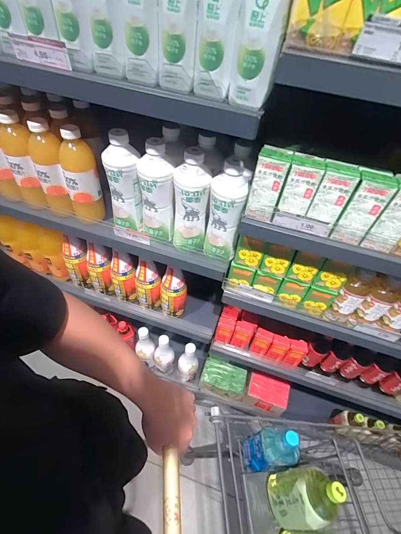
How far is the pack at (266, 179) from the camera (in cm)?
53.6
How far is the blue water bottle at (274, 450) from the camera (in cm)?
66.6
